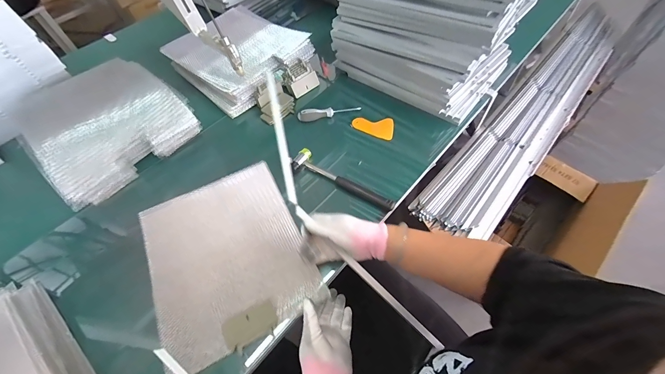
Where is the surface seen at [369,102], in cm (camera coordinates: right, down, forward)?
(10.7, -24.6, 84.1)

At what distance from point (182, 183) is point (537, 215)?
1.21m

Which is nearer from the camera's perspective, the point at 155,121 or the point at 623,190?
the point at 155,121

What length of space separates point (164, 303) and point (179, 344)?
0.243ft

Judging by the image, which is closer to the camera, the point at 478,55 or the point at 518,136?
the point at 478,55

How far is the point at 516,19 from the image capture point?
0.62 metres

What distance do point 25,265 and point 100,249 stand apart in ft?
0.63

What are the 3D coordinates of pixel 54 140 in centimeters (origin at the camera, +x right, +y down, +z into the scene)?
(-55.2, -9.3, 57.4)

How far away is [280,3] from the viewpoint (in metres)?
1.12

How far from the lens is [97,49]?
1.00 meters

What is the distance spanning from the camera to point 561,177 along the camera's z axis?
1004mm

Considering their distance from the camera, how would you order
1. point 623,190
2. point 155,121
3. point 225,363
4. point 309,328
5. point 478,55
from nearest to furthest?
point 309,328
point 225,363
point 478,55
point 155,121
point 623,190

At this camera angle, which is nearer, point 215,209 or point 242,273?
point 242,273

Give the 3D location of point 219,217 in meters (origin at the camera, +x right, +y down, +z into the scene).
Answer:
(-0.231, 0.062, 0.589)

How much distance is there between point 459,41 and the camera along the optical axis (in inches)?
22.02

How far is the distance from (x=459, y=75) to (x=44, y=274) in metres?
1.27

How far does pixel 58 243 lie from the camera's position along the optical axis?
2.756 ft

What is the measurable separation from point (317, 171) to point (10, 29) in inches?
30.30

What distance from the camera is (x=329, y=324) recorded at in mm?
484

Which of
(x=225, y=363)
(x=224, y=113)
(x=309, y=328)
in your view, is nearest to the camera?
(x=309, y=328)

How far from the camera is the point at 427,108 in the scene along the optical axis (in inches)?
27.89

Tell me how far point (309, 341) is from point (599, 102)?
1439 millimetres

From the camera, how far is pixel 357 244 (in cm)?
45.3
